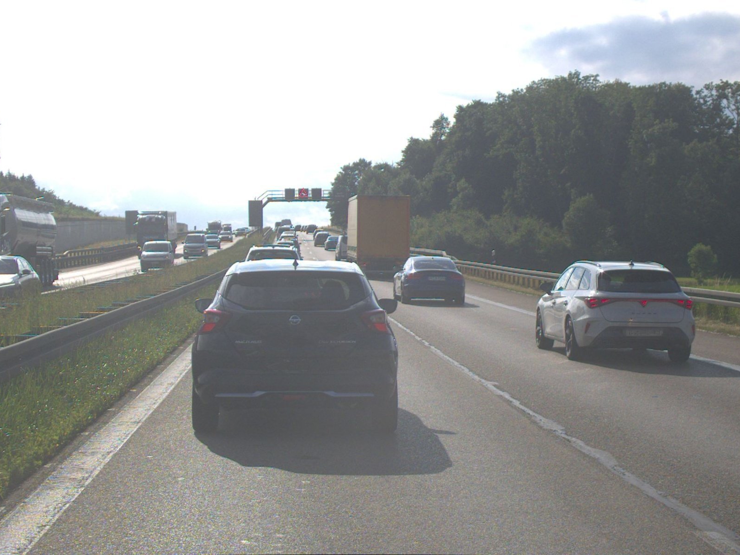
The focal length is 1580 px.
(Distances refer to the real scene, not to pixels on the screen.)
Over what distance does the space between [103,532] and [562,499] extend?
290 cm

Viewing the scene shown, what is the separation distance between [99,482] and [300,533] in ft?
7.52

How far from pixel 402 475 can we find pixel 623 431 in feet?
10.9

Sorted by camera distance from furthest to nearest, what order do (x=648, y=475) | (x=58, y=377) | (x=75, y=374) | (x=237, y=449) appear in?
1. (x=75, y=374)
2. (x=58, y=377)
3. (x=237, y=449)
4. (x=648, y=475)

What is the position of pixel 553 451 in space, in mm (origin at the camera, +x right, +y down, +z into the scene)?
(1444, 1354, 12479)

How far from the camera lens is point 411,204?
3001 inches

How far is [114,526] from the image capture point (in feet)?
29.0

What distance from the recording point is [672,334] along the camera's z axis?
21981 millimetres

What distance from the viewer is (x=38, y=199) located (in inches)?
2555

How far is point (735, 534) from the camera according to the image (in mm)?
8612

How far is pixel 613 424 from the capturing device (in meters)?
14.5

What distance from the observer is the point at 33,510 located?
940 centimetres

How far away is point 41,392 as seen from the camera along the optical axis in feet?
42.0

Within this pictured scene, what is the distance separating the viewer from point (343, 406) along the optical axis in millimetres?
12724

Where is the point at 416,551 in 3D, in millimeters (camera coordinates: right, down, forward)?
(242, 1413, 8219)

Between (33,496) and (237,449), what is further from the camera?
(237,449)

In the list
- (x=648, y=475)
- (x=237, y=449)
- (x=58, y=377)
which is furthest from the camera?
(x=58, y=377)

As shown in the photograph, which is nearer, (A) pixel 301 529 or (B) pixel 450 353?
(A) pixel 301 529

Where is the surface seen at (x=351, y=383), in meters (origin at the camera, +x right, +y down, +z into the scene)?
(-0.15, 0.85, 12.77)

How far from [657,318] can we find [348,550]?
14.4 meters

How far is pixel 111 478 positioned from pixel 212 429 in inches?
88.3

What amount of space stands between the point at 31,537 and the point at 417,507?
2.38 metres

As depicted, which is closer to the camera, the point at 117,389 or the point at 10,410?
the point at 10,410
